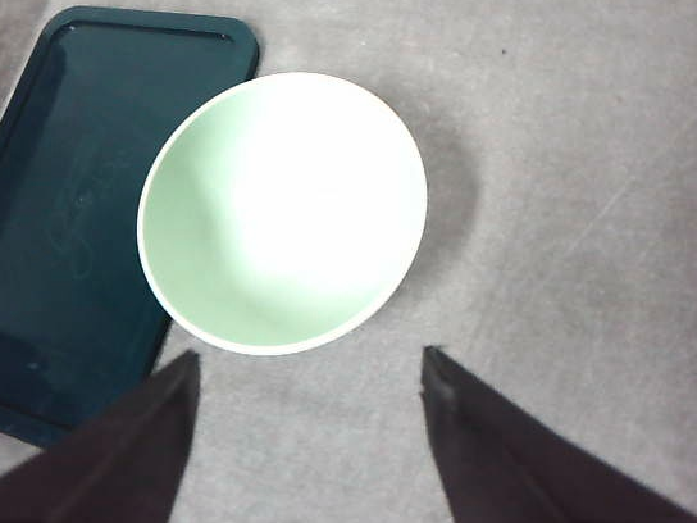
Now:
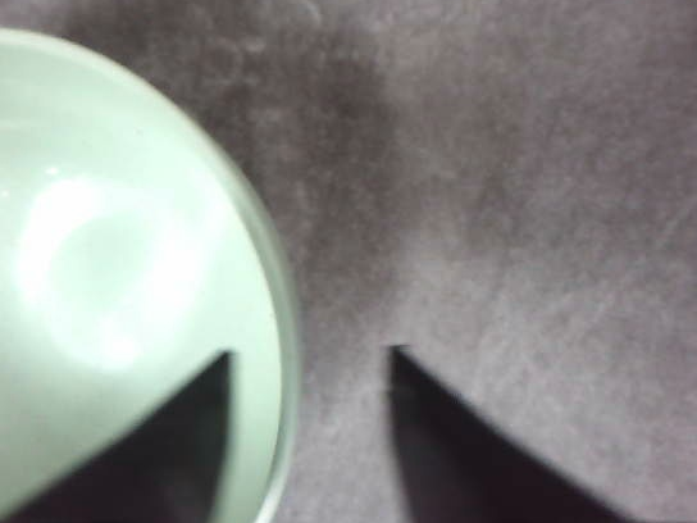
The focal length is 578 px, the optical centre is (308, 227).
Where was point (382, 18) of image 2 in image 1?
[460, 111]
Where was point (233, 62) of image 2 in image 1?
hidden
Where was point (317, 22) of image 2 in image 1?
[427, 112]
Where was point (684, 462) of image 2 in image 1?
[622, 333]
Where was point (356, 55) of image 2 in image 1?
[446, 126]
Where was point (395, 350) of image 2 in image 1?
on the gripper
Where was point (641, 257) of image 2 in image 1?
[590, 223]
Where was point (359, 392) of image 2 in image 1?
[435, 292]
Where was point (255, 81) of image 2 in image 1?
hidden
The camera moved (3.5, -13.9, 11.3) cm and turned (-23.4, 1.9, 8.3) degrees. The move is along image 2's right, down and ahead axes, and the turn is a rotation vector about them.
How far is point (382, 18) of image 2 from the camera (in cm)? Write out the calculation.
Match in image 1: (460, 111)
Lens distortion: small
With the camera's turn undone = (460, 111) rotated by (23.4, -1.9, -8.3) degrees = (427, -196)
Disparity in y = -196 - 18 = -214 px
Pixels from centre = -196 - 227 = -423 px
Depth = (focal length × move down - pixels from centre × move ahead) / disparity = (578 × (-13.9) - (-423) × 11.3) / (-214) = (-8034.2 - (-4779.9)) / (-214) = -3254.3 / (-214) = 15.2 cm
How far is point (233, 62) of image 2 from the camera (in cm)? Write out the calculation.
Match in image 1: hidden, so can't triangulate
Depth ≈ 16.2 cm
